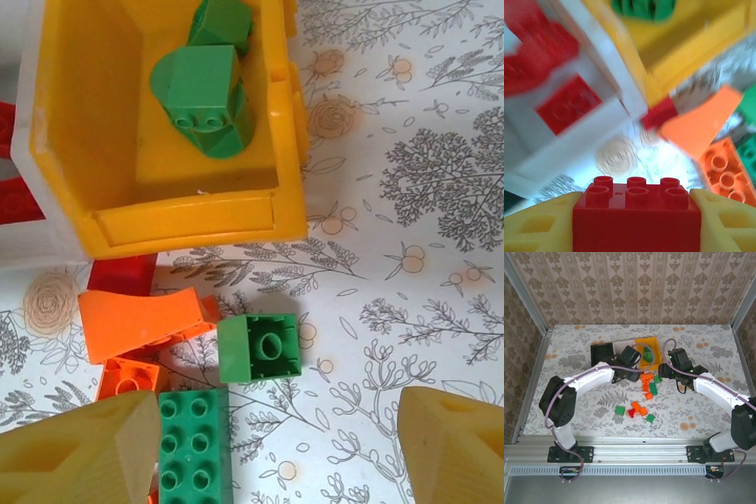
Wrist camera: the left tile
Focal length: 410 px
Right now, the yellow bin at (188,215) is 13.0 cm from the gripper tips.
